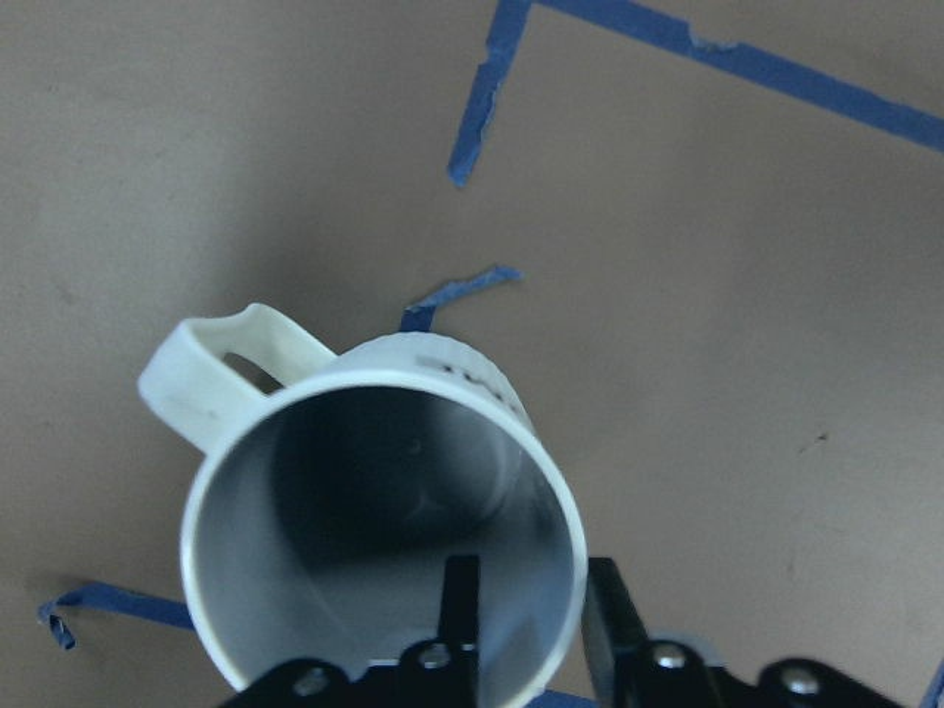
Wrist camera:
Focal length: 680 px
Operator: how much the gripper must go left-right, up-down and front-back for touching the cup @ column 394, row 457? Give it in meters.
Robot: The fingertips will meet the cup after a gripper-frame move of 0.040 meters to the left, 0.015 meters up and 0.075 meters forward.
